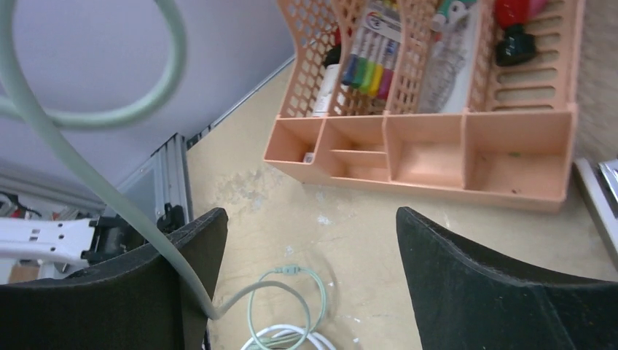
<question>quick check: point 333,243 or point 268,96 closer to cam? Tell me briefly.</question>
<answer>Point 333,243, by the look of it.</answer>
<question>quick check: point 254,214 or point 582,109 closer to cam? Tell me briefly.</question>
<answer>Point 582,109, by the look of it.</answer>
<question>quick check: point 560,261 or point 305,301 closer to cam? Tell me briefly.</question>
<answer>Point 560,261, by the look of it.</answer>
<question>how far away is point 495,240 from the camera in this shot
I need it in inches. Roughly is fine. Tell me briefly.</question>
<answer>It's about 13 inches away.</answer>
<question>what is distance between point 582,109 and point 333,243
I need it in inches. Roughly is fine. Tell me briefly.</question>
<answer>It comes to 12 inches.</answer>
